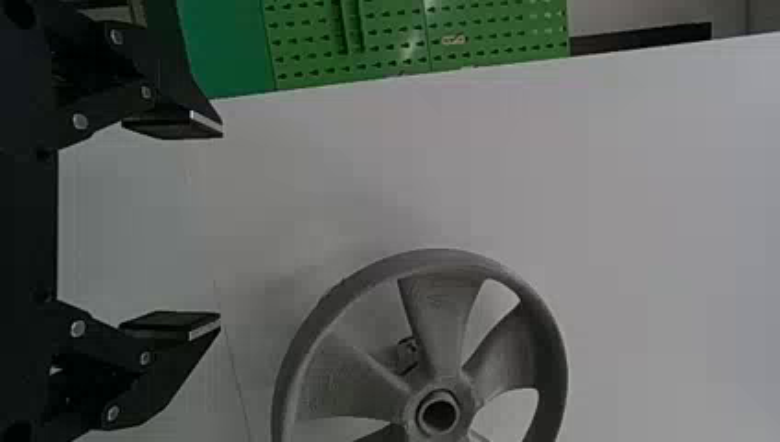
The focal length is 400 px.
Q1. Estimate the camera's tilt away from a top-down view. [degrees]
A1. 11 deg.

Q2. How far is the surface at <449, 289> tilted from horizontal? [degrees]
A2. 5 deg.

